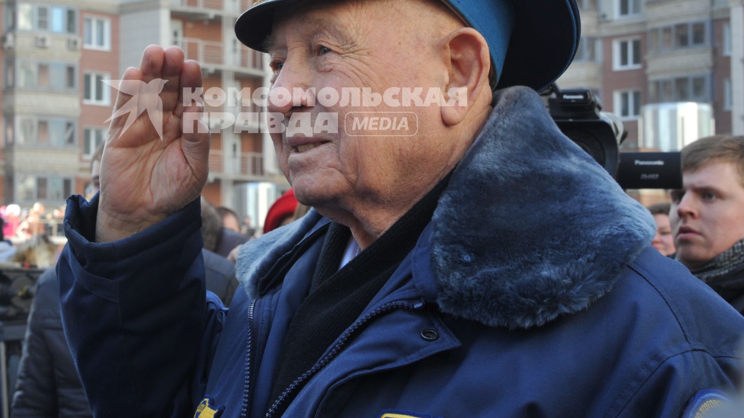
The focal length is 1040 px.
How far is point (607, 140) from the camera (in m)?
2.609
